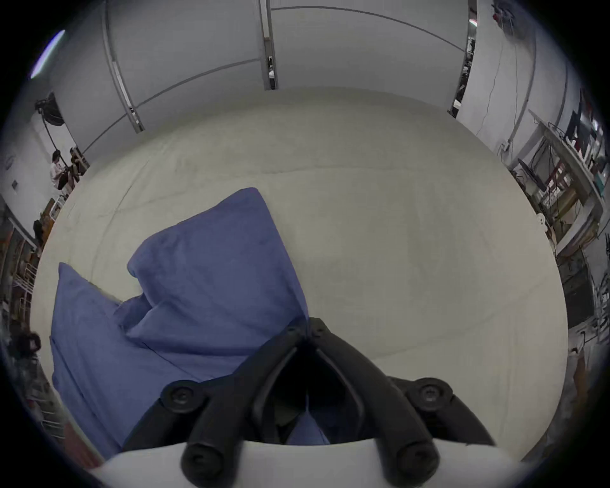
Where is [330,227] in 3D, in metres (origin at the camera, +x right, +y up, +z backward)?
(0.025, 0.017, -0.179)

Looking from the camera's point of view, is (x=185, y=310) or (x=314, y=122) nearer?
(x=185, y=310)

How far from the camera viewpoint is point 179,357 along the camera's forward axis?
0.365 ft

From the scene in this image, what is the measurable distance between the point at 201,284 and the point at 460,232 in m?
0.293

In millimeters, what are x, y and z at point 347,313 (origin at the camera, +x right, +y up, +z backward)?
(35, -57, -138)

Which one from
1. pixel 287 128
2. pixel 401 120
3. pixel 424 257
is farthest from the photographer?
pixel 401 120

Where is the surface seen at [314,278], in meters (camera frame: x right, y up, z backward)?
(0.008, -0.029, -0.154)

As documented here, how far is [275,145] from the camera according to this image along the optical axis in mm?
261

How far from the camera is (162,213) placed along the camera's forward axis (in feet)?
0.666

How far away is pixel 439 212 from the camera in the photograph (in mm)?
186

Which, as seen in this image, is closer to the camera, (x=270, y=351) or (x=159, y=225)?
(x=270, y=351)

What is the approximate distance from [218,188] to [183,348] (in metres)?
0.193

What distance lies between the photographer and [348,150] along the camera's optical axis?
0.246 meters

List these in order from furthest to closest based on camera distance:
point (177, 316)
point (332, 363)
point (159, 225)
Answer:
point (159, 225) > point (177, 316) > point (332, 363)

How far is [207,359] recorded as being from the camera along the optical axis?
0.373ft

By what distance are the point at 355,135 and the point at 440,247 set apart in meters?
0.233

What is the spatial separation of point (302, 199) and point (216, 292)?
130 mm

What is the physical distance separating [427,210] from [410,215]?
0.031m

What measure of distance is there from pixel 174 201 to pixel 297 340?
25.2 cm

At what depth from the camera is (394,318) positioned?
133mm

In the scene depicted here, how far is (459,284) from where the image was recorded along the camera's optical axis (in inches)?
5.53

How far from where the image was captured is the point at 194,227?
6.75 inches
